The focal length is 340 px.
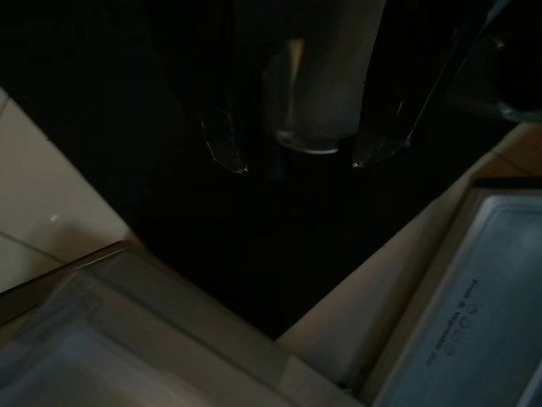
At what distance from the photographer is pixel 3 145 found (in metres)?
0.58

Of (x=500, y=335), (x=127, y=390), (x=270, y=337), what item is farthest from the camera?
(x=270, y=337)

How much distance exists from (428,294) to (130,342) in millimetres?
523

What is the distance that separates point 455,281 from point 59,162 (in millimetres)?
733

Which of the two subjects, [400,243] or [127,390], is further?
[400,243]

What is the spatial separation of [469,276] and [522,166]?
0.29 meters

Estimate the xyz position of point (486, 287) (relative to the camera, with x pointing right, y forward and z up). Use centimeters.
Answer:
(34.0, 52.7, -12.2)

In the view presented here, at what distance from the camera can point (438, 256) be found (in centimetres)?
63.7

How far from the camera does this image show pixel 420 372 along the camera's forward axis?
56.1 cm

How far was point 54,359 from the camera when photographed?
0.26 metres

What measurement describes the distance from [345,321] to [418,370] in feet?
0.51

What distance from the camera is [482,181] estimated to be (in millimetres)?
624

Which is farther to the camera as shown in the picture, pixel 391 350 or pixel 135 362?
pixel 391 350

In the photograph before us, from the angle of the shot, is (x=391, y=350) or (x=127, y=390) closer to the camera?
(x=127, y=390)

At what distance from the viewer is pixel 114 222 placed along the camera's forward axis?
0.61m

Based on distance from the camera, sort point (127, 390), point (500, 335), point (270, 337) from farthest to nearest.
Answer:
point (270, 337) > point (500, 335) > point (127, 390)

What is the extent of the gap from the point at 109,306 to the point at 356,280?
0.48 metres

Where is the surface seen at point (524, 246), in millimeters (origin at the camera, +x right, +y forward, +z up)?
(383, 503, -55)

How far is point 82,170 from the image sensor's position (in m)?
0.60

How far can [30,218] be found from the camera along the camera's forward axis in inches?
23.37

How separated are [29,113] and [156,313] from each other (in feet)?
1.54

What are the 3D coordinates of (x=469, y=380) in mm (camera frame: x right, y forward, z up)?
(285, 479, -245)

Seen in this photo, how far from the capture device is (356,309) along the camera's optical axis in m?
0.67
